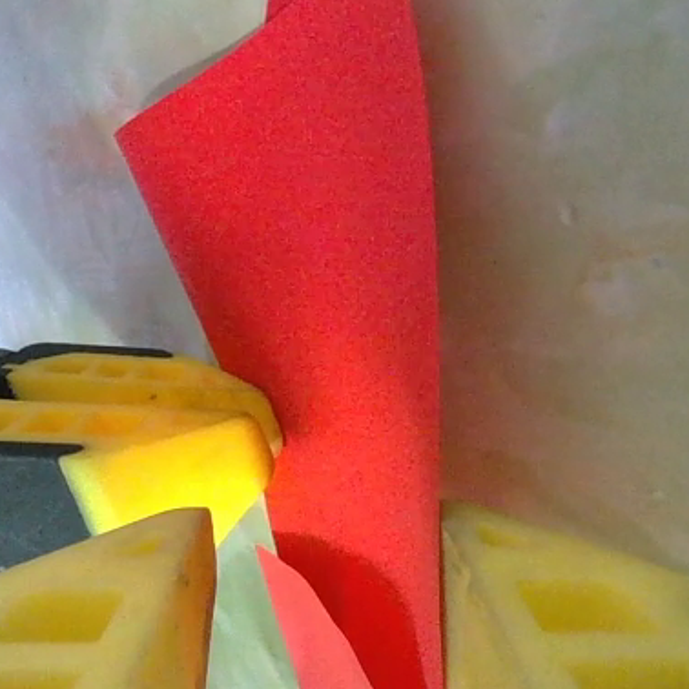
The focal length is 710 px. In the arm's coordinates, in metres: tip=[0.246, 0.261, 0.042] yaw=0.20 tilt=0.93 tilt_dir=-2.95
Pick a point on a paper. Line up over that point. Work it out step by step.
Paper: at (329, 261)
Where the gripper would land: (474, 445)
Error right in the image ≈ -0.030 m
Error up in the image ≈ 0.022 m
Image right, in the arm's axes = (cos(yaw), sin(yaw)) = (cos(0.20), sin(0.20)) = (0.980, 0.199)
Image up, in the arm's axes = (-sin(yaw), cos(yaw)) = (-0.199, 0.980)
Move = error right * image right + error up * image up = -0.030 * (0.980, 0.199) + 0.022 * (-0.199, 0.980) = (-0.034, 0.016) m
New position = tip + move = (0.246, 0.261) + (-0.034, 0.016) = (0.212, 0.277) m
Distance to move = sqrt((-0.034)^2 + 0.016^2) = 0.038 m
Lined up before the move (within 0.02 m)? 0.038 >= 0.02, so no
